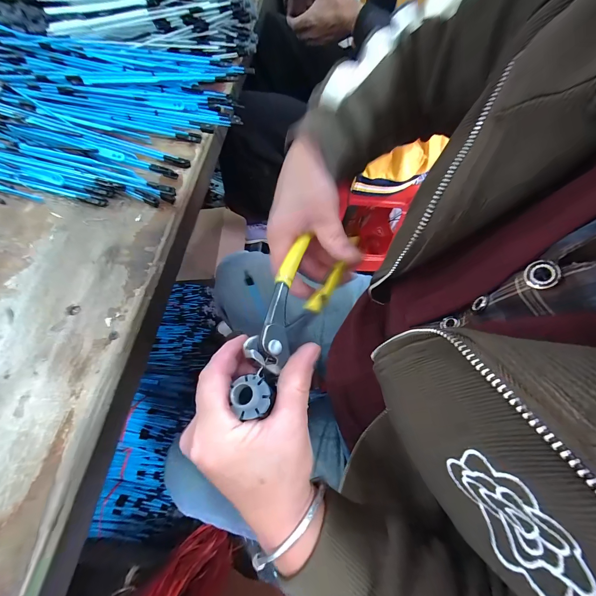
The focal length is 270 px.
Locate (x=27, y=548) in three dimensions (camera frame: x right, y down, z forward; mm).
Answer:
(-181, 167, 177)

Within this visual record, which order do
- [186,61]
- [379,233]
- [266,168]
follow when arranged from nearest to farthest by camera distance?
[186,61], [266,168], [379,233]

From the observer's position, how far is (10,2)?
20.23 inches

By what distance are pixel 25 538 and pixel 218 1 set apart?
2.200ft

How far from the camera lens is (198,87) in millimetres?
407

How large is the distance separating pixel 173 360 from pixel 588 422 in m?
0.786

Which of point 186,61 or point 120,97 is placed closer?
point 120,97

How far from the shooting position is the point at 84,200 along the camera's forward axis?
0.319 m

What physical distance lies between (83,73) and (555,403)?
24.30 inches

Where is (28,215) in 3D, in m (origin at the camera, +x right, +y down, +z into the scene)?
(-0.315, -0.097, 0.310)

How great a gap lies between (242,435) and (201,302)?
70.1 centimetres

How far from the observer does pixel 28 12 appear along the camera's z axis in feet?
1.705

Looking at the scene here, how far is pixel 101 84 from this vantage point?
1.269ft

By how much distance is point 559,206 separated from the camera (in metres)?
0.127

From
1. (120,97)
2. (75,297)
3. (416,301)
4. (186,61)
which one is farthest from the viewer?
(186,61)

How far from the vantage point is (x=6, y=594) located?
0.547 feet

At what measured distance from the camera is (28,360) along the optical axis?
0.767ft

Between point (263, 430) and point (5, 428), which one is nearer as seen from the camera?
point (263, 430)

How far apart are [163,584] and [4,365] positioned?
407 millimetres

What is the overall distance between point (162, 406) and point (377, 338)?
673 millimetres

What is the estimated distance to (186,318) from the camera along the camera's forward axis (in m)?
0.795

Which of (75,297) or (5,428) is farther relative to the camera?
(75,297)

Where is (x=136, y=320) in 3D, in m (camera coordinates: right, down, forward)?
(-0.159, 0.022, 0.261)
